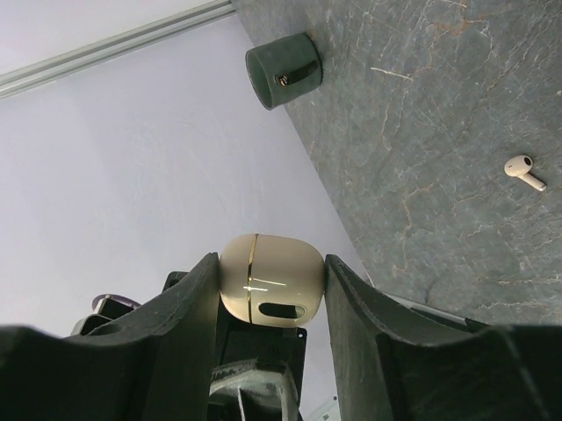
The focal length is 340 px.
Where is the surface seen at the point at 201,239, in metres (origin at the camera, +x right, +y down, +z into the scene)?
(-0.171, 0.063, 0.757)

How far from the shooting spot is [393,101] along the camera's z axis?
381mm

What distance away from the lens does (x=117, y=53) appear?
29.63 inches

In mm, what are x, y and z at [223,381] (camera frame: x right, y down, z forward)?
(-24, 75, 149)

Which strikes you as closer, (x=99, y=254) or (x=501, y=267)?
(x=501, y=267)

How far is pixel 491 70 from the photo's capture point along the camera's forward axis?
0.256 m

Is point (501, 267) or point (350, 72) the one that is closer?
point (501, 267)

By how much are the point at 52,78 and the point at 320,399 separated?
0.917 m

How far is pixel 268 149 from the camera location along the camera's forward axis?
2.616ft

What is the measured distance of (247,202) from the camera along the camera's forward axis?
78.0cm

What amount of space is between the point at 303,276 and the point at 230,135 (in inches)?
27.36

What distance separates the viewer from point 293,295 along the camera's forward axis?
0.134 meters

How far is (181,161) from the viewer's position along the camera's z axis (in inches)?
30.11

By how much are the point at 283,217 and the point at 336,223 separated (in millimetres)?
128

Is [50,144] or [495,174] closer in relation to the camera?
[495,174]

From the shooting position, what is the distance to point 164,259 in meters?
0.742

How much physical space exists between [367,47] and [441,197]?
0.186 m

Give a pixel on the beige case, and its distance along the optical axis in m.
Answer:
(268, 290), 0.134 m
